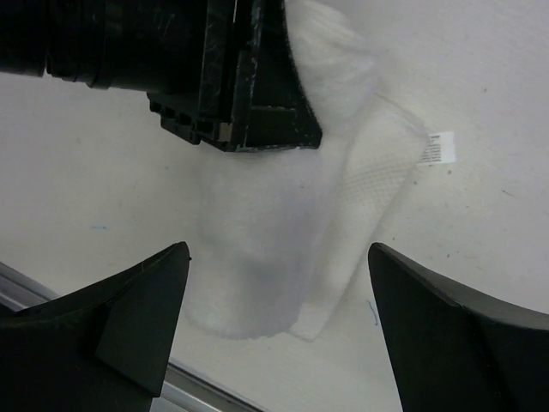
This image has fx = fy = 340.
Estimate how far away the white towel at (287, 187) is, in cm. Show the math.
True span: about 19.5 cm
Edges: (208, 331), (367, 46)
Span in the image = sqrt((367 - 208)^2 + (331 - 46)^2) = 326 px
Distance from the camera = focal length * true span / span in the image = 340 * 19.5 / 326 = 20.3 cm
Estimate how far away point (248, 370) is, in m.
0.312
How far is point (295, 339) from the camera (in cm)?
30.1
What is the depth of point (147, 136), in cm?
29.1
